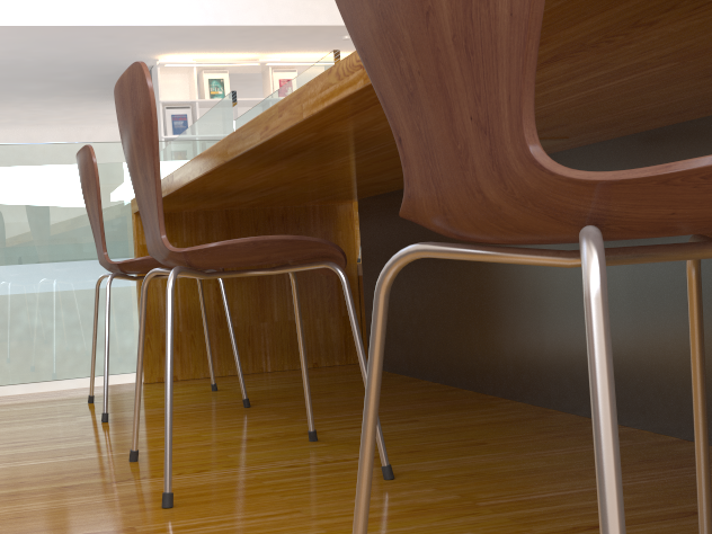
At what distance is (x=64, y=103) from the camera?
1094 cm

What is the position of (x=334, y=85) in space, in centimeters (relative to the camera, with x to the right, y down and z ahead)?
(-3, -23, 127)

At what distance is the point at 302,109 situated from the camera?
4.61ft

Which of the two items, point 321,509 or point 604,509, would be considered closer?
point 604,509

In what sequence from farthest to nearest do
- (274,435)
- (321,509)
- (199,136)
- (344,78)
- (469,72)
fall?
1. (199,136)
2. (274,435)
3. (321,509)
4. (344,78)
5. (469,72)

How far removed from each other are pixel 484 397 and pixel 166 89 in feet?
24.5

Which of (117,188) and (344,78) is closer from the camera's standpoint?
(344,78)

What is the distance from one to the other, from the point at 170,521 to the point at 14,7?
22.7 ft

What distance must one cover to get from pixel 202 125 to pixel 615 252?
5.33 meters

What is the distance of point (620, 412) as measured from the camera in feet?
6.59

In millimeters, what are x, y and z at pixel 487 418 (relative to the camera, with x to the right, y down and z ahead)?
(279, 324, 2173)

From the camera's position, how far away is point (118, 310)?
10.6 ft

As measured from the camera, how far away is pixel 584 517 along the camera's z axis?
1.34 m

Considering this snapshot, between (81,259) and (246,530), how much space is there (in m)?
2.01

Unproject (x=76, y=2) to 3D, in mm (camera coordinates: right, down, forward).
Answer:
(-2185, -2067, 7640)

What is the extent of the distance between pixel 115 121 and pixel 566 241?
1239 cm

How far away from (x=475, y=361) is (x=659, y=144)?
2.96 feet

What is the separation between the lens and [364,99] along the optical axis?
49.7 inches

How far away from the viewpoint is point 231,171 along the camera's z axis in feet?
6.77

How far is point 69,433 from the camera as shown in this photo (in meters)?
2.27

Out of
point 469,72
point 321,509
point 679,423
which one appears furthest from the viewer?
point 679,423

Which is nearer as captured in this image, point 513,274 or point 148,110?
point 148,110

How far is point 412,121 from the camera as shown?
2.34 ft
